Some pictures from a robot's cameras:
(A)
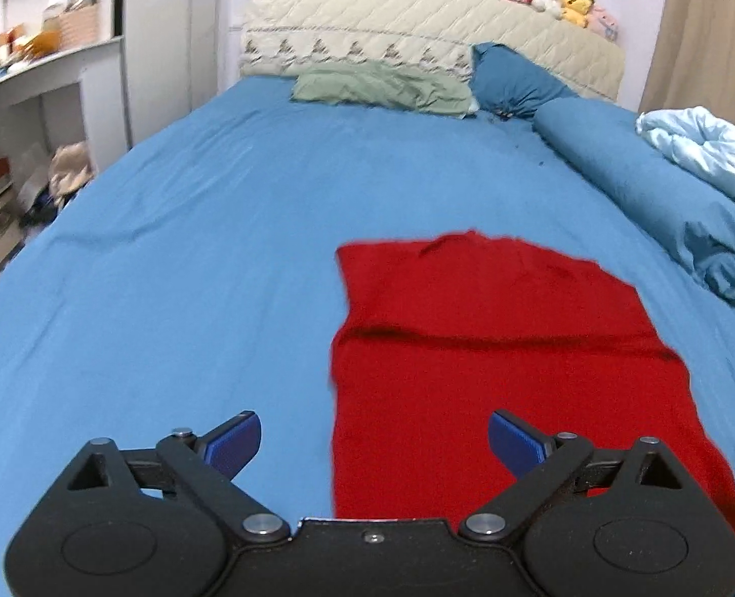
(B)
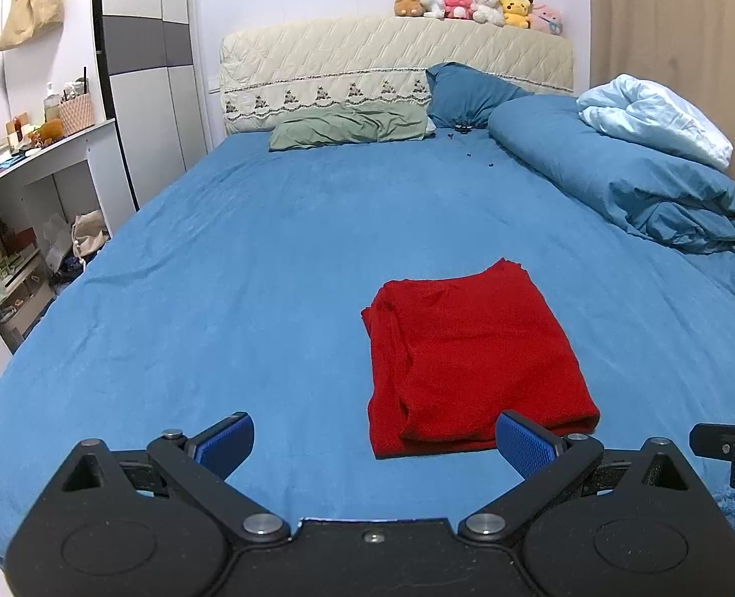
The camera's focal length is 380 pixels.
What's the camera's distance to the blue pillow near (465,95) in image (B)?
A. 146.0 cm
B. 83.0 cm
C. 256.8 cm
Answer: A
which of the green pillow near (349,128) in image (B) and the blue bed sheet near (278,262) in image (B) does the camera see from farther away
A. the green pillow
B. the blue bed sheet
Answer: A
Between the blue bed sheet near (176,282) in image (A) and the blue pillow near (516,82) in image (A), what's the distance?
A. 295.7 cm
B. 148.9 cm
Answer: B
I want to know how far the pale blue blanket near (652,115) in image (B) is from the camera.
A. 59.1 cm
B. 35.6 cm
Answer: A
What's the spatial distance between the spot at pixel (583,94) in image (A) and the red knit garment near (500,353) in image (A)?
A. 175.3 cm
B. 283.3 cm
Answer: A
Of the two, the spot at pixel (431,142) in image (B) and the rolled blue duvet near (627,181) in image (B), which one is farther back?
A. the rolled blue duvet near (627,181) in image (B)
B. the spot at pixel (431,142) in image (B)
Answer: B
